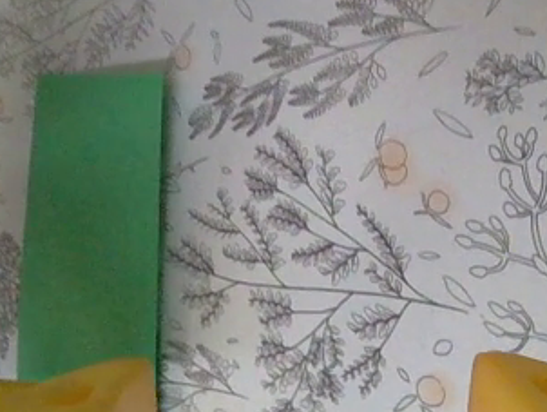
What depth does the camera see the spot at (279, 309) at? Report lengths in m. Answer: 0.245 m.
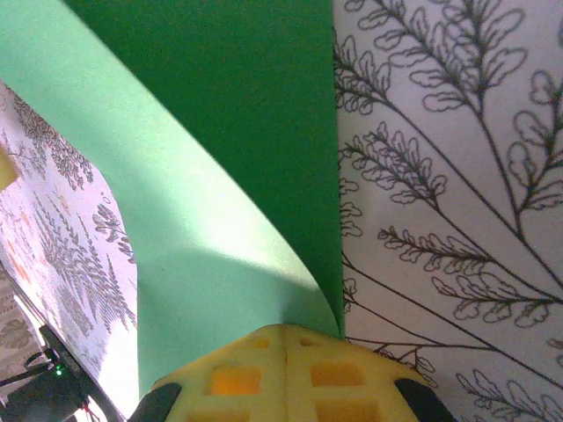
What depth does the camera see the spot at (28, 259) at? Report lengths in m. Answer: 0.352 m.
